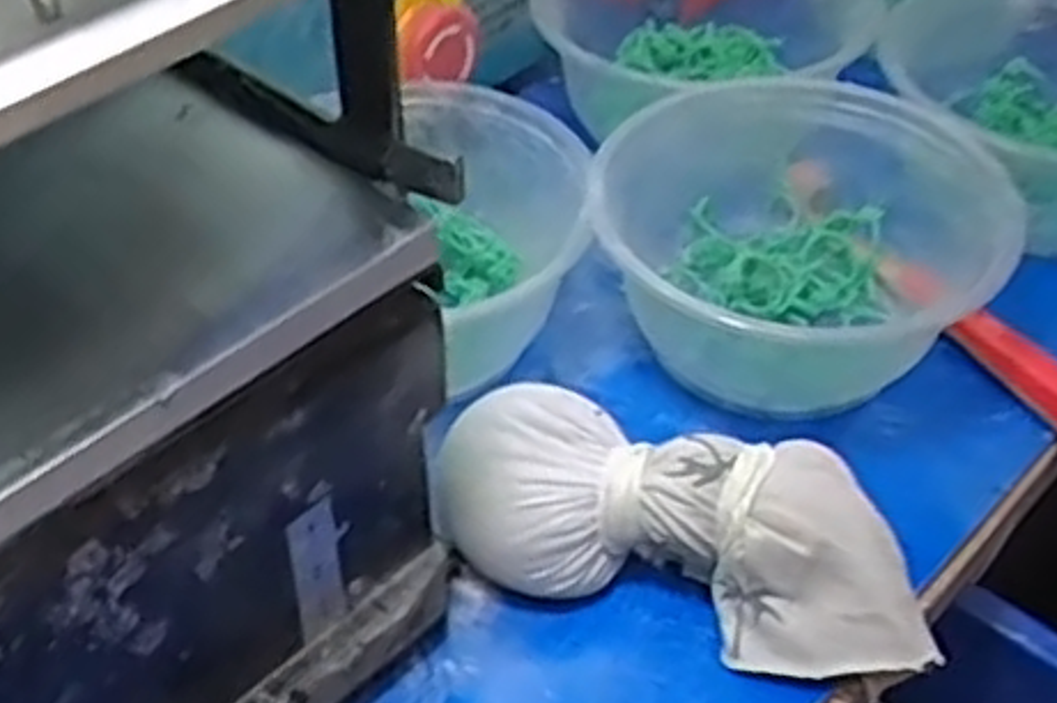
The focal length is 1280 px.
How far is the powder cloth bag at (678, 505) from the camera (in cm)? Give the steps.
Edges: (432, 499), (920, 604)
Actual size ≈ 14.6 cm
Apparent size = √((920 - 432)² + (604 - 499)²) = 499 px
Distance from the camera = focal length · actual size / apparent size = 1280 · 14.6 / 499 = 37.5 cm
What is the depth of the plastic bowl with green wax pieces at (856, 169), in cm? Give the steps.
Edges: (595, 235), (1025, 235)
Actual size ≈ 14.8 cm
Apparent size = 1025 - 595 = 430 px
Distance from the camera = focal length · actual size / apparent size = 1280 · 14.8 / 430 = 44.1 cm
